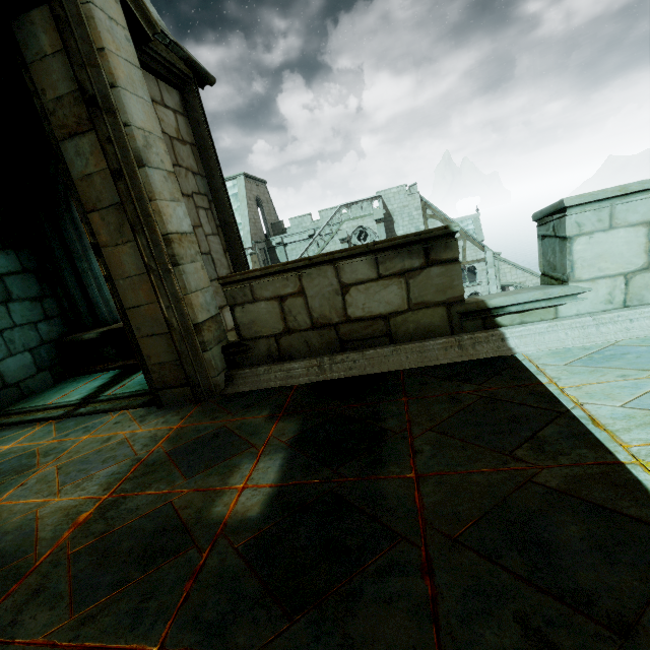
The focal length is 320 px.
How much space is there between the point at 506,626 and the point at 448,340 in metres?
2.41

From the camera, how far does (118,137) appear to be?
10.0ft

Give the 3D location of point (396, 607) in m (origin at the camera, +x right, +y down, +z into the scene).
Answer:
(0.28, 1.11, 1.27)

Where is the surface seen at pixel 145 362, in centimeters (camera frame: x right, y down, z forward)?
(-199, 41, 362)

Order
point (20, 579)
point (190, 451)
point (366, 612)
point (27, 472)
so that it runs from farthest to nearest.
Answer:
point (27, 472), point (190, 451), point (20, 579), point (366, 612)

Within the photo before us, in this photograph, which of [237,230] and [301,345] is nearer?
[301,345]

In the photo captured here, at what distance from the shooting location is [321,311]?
11.6ft

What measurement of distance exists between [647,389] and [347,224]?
88.0ft

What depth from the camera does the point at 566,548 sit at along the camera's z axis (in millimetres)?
1335

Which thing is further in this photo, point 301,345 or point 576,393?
point 301,345

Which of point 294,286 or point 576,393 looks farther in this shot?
point 294,286

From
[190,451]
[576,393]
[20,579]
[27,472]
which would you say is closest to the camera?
[20,579]

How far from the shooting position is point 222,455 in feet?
8.35

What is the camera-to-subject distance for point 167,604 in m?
1.50

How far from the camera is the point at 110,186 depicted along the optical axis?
122 inches

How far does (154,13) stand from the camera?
5.27 meters

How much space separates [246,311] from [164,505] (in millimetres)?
2044

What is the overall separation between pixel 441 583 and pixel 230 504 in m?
1.27

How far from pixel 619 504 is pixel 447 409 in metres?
1.07

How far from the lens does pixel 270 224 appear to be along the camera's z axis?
3472 cm

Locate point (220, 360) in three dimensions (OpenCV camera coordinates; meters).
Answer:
(-1.23, 0.41, 3.84)

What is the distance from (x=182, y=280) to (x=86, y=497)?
2.04 meters

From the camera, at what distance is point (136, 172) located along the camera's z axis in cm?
314
